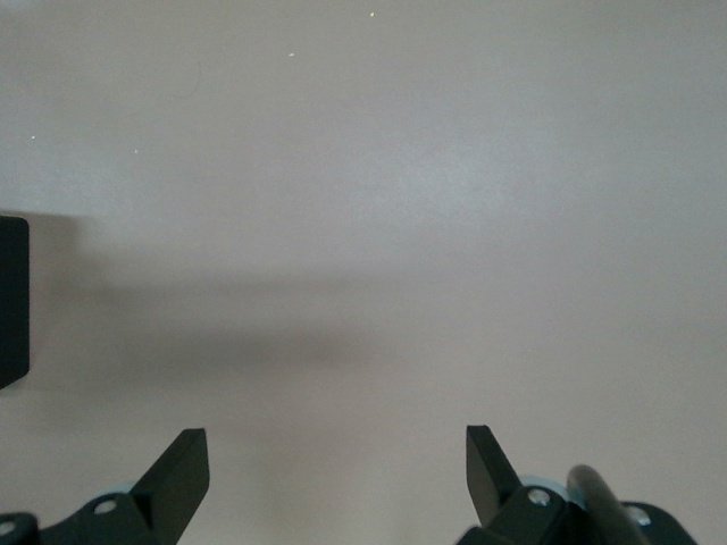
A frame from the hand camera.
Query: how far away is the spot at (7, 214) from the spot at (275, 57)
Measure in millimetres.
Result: 421 mm.
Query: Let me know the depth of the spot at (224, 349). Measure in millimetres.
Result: 609 mm.
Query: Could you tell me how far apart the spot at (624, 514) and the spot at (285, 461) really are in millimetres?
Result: 597 mm.
